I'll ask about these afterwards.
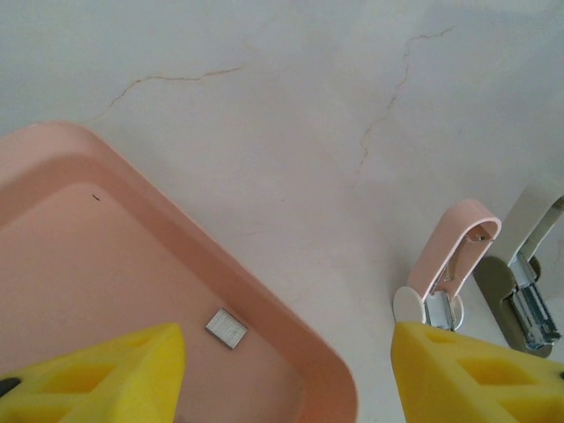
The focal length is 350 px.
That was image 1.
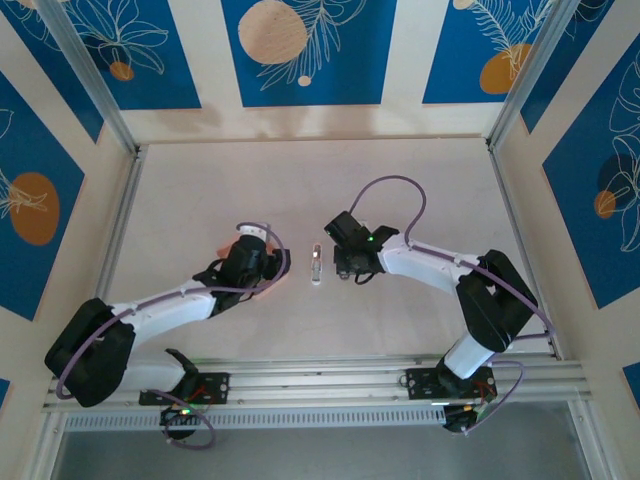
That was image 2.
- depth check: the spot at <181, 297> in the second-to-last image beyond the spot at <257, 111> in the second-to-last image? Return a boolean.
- false
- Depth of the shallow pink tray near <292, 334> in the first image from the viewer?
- approx. 14.9 cm
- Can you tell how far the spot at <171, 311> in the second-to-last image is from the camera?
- approx. 16.6 cm
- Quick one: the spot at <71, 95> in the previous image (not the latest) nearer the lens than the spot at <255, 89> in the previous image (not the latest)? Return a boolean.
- true
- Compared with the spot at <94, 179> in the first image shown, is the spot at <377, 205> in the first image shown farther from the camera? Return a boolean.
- true
